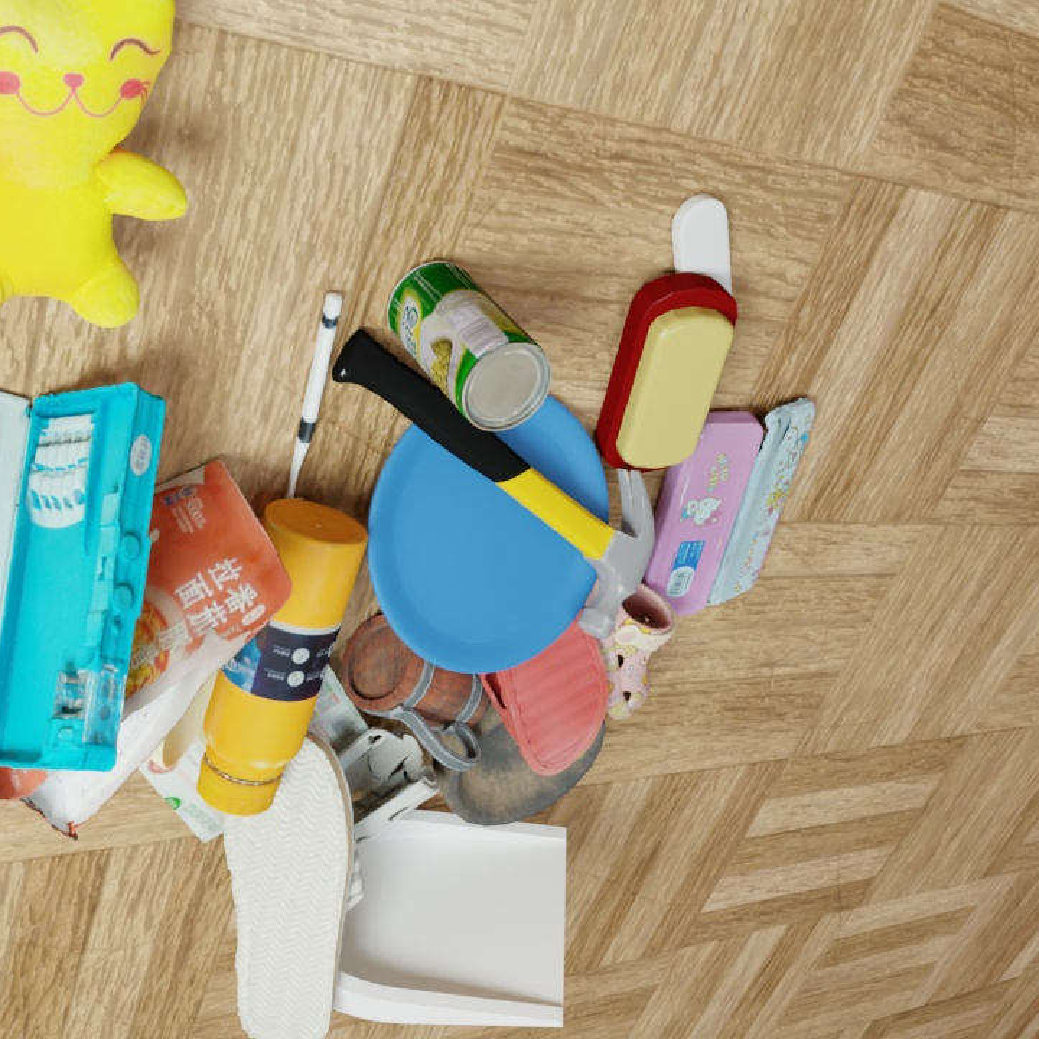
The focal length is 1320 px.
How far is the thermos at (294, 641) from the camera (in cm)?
97.1
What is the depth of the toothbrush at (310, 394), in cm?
92.7
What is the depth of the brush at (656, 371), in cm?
103.8
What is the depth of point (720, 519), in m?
1.17
